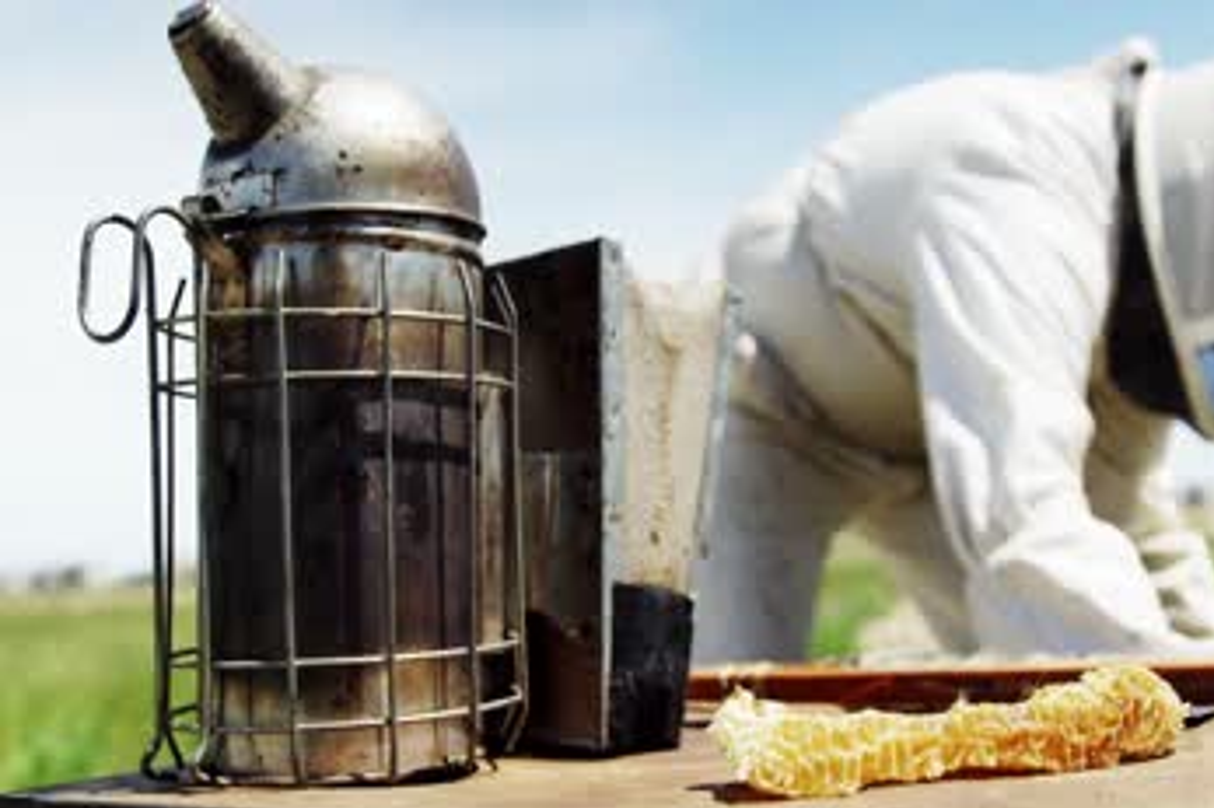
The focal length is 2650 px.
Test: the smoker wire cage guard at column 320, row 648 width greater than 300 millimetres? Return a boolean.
false
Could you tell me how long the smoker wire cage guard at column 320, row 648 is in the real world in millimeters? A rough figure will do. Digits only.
218
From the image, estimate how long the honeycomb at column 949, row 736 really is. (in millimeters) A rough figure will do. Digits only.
177
